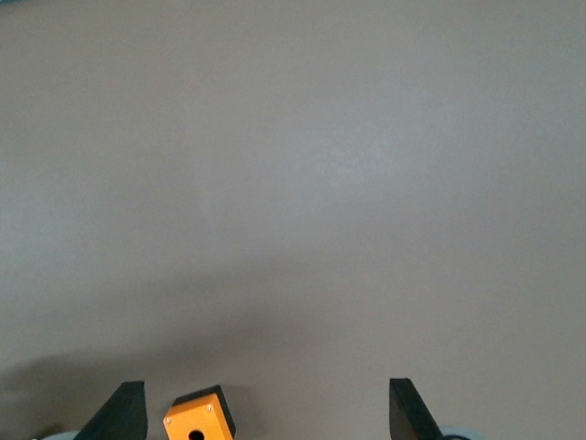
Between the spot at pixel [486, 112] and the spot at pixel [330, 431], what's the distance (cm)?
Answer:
51.8 cm.
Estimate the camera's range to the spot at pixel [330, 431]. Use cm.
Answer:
60.9 cm.
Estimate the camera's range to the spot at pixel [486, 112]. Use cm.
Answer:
58.5 cm.
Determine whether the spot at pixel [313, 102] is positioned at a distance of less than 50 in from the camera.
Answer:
Yes.
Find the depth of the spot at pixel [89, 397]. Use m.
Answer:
0.612 m.
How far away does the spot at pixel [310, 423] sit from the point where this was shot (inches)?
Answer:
24.0 in.
